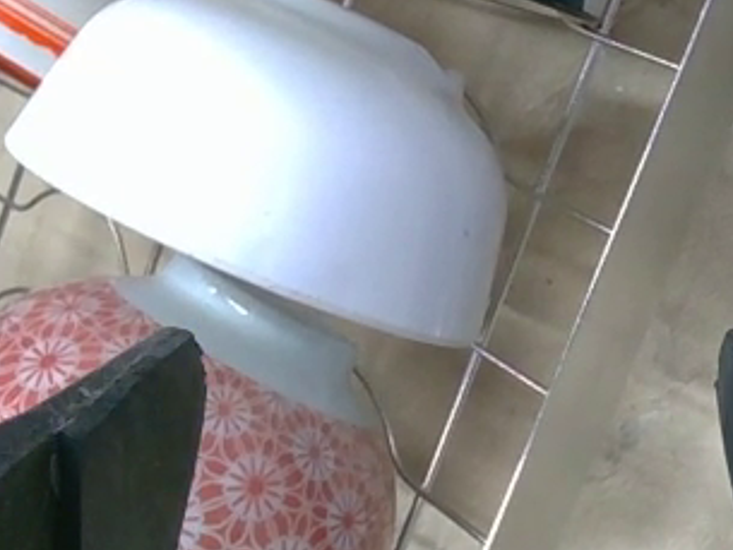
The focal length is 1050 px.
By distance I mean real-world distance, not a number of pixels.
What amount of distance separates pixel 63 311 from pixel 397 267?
0.073 m

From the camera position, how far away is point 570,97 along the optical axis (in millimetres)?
286

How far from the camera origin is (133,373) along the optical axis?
0.127 metres

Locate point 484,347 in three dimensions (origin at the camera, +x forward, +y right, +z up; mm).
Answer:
(298, 34, -20)

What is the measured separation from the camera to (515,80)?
0.984 ft

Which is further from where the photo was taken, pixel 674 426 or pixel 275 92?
pixel 674 426

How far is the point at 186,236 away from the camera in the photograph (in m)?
0.185

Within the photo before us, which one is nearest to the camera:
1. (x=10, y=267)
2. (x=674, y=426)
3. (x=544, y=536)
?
(x=544, y=536)

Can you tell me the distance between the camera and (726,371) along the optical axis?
0.143m

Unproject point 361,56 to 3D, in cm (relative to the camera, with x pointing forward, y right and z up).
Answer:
(20.3, -0.1, 4.3)

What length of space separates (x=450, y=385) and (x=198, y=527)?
0.126 meters

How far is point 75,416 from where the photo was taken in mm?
112

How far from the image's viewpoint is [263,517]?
20.1 cm

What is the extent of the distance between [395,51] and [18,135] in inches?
2.98

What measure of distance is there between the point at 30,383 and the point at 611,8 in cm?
17.5

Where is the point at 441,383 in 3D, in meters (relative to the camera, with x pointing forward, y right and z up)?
(0.309, 0.023, -0.032)

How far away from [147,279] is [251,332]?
0.030 meters

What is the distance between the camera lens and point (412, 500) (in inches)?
12.20

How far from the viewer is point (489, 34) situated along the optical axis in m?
0.308

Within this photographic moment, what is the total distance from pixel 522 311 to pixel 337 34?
0.116 m

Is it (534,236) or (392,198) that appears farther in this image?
(534,236)

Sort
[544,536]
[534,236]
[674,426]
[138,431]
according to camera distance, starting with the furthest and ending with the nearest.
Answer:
[534,236] > [674,426] > [544,536] > [138,431]

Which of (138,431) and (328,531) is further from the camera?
(328,531)
